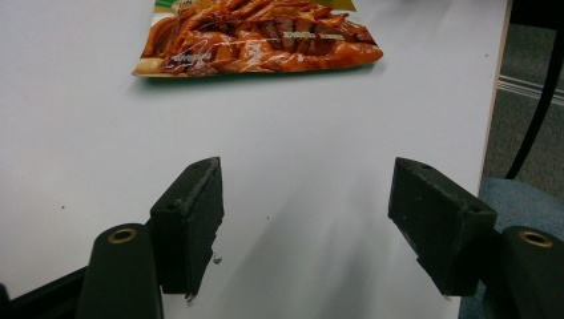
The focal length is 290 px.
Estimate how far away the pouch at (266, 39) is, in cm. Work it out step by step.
Real span ≈ 16.3 cm
Endpoints: (148, 39), (373, 39)
Span in the image = 373 - 148 = 225 px
Distance = focal length * real span / span in the image = 290 * 16.3 / 225 = 21.0 cm
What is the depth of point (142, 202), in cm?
14.1
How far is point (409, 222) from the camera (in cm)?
8.7
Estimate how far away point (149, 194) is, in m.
0.143
